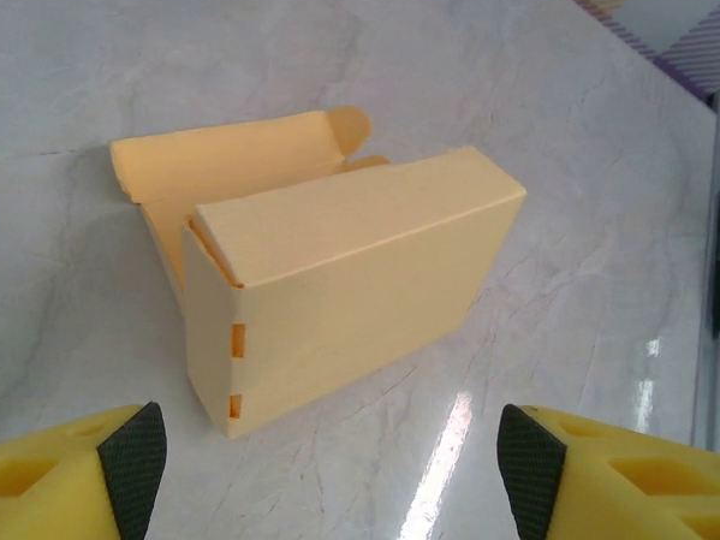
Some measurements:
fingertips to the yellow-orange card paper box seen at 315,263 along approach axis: 7.4cm
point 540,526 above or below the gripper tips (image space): below
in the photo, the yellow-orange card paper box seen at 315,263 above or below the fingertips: above
